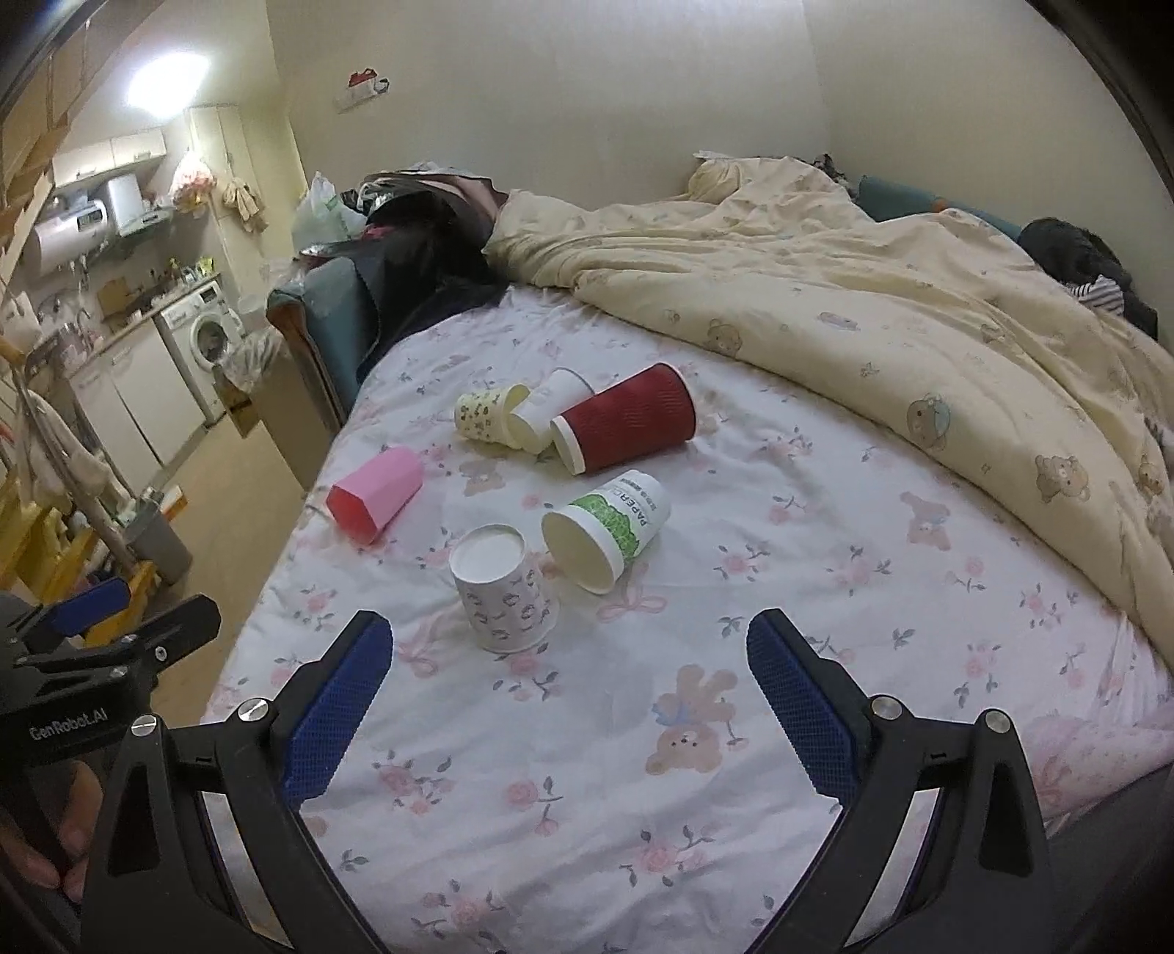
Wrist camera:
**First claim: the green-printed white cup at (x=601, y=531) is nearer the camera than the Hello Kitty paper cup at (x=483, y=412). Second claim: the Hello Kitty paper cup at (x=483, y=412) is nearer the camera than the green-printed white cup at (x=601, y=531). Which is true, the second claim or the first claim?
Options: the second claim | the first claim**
the first claim

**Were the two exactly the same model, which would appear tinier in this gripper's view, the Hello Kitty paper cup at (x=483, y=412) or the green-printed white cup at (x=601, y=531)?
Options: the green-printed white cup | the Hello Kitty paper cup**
the Hello Kitty paper cup

